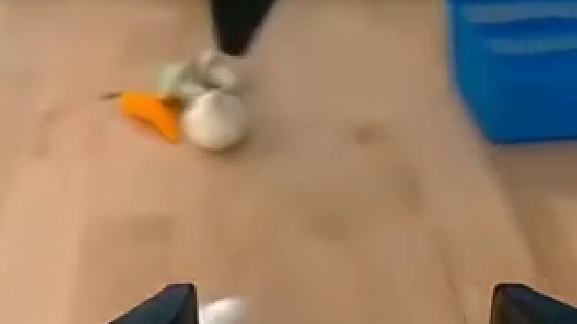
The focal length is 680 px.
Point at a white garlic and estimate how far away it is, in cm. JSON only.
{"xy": [218, 111], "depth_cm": 40.6}
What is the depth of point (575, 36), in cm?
48.2
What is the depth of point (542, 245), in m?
0.362
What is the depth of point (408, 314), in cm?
32.9
